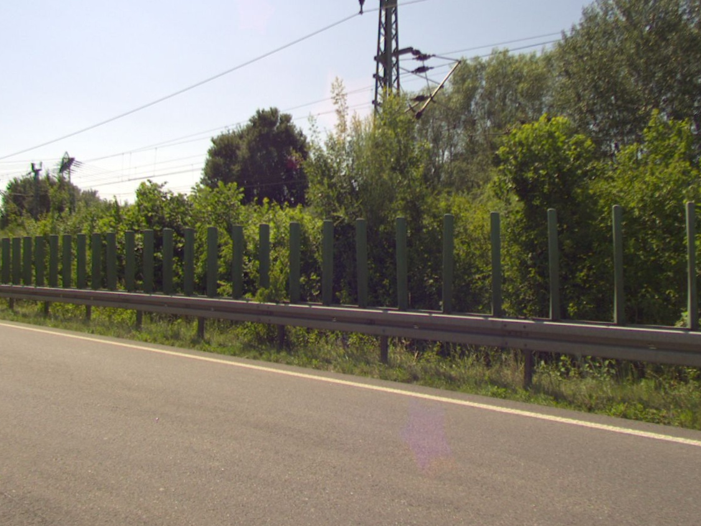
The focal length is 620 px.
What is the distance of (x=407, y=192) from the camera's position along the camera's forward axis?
39.2ft

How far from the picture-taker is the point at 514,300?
10.2 meters

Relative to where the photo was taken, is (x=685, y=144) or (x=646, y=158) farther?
(x=646, y=158)

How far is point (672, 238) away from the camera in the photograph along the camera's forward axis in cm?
865

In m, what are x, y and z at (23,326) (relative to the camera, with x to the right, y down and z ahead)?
(-6.83, 1.29, 12.60)

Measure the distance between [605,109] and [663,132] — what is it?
30975 mm

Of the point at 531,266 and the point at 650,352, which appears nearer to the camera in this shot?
the point at 650,352

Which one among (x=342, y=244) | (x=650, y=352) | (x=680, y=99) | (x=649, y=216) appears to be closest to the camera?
(x=650, y=352)

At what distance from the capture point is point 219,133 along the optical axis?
5661 cm

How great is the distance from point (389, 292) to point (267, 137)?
45.8m

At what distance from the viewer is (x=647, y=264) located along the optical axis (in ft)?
28.2

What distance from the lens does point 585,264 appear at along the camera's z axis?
31.3ft

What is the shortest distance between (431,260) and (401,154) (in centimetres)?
230

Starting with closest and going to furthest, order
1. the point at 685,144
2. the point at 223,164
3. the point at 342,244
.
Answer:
the point at 685,144 → the point at 342,244 → the point at 223,164

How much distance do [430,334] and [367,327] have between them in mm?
952

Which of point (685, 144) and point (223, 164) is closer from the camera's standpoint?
point (685, 144)

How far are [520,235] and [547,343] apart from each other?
11.9ft

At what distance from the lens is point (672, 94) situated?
39301 mm

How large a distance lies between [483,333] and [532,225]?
3580mm

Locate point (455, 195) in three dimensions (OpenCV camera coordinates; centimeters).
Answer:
(185, -117, 1114)

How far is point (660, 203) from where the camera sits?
9.42 m

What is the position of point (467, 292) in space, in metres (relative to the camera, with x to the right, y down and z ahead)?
(2.18, 0.54, 11.86)

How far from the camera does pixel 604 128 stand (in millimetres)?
36982
